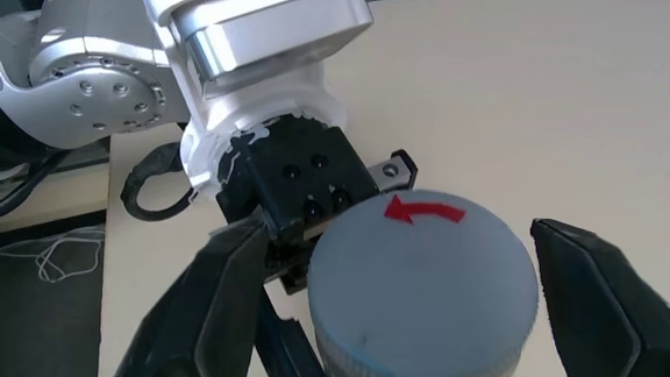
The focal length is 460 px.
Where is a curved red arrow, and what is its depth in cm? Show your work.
Location: (397, 210)
Endpoints: (388, 206), (460, 219)
Size in the image = √((460 − 388)² + (219 − 206)²) = 73 px
Actual size ≈ 1.8 cm
Depth = focal length × actual size / size in the image = 460 × 1.8 / 73 = 11.3 cm
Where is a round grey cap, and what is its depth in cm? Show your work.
Location: (422, 284)
Endpoints: (309, 297), (537, 297)
Size in the image = 537 − 309 = 228 px
Actual size ≈ 5.0 cm
Depth = focal length × actual size / size in the image = 460 × 5.0 / 228 = 10.1 cm
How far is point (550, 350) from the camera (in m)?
0.315
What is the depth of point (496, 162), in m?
0.449
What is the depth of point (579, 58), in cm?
59.1
